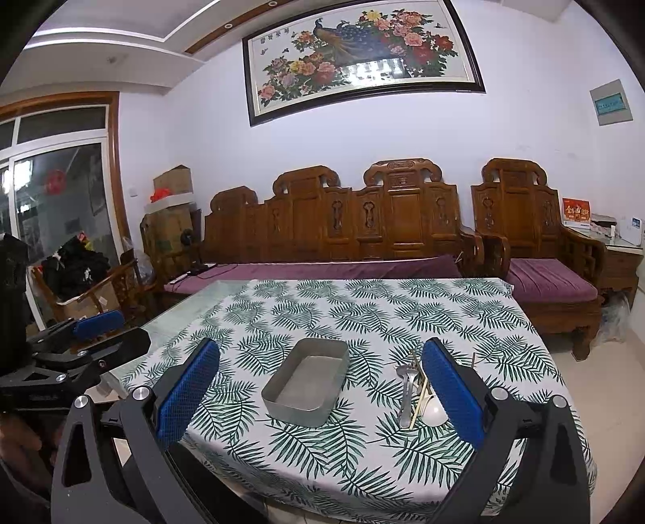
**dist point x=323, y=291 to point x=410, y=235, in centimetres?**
83.8 cm.

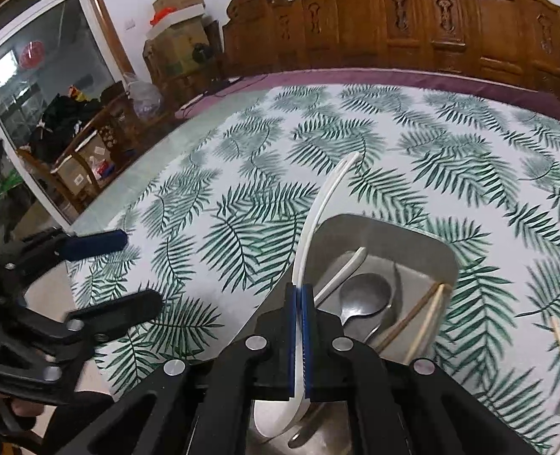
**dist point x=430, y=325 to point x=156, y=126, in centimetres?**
182.2 cm.

